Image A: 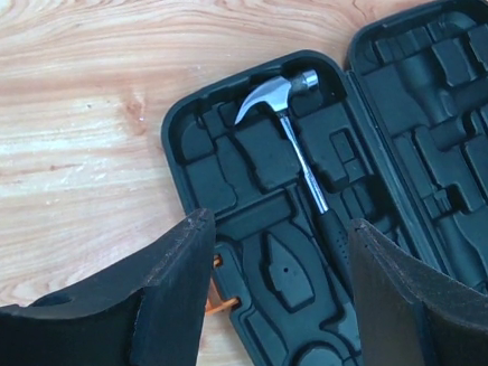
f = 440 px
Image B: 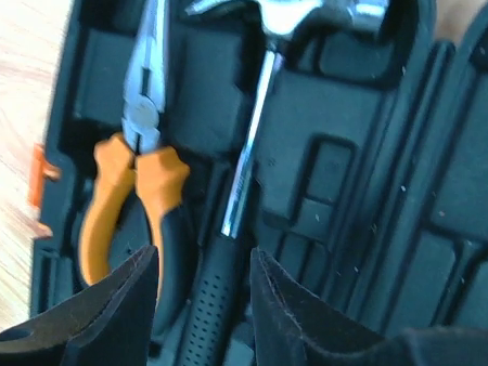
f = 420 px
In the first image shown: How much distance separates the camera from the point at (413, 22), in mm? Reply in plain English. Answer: Along the camera's viewing axis, the point at (413, 22) is 344 mm out.
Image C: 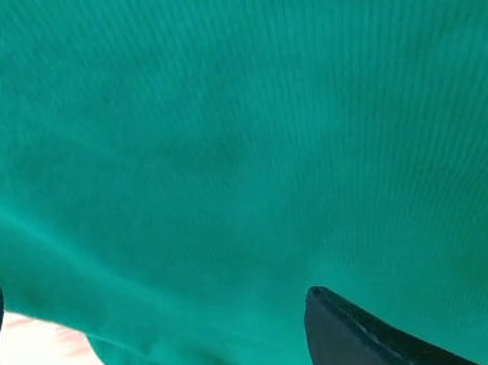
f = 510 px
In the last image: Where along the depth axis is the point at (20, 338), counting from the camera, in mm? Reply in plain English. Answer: The point at (20, 338) appears at a camera distance of 360 mm.
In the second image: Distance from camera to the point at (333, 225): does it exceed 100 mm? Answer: Yes
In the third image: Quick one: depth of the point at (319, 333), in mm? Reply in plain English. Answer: The distance between the lens and the point at (319, 333) is 139 mm.
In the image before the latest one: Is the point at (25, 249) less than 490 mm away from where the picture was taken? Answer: Yes
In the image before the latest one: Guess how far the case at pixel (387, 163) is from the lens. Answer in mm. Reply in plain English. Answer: The case at pixel (387, 163) lies at roughly 144 mm from the camera.
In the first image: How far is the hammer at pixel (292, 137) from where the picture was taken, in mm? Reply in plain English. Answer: From the lens, the hammer at pixel (292, 137) is about 317 mm away.
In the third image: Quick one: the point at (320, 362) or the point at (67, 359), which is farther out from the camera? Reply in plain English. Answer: As for the point at (67, 359) and the point at (320, 362), the farther away is the point at (67, 359).
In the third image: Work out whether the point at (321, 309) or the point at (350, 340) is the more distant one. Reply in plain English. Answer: Between the point at (321, 309) and the point at (350, 340), the object deeper in the scene is the point at (321, 309).
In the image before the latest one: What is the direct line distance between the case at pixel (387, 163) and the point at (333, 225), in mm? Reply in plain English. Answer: The 3D distance between the case at pixel (387, 163) and the point at (333, 225) comes to 30 mm.
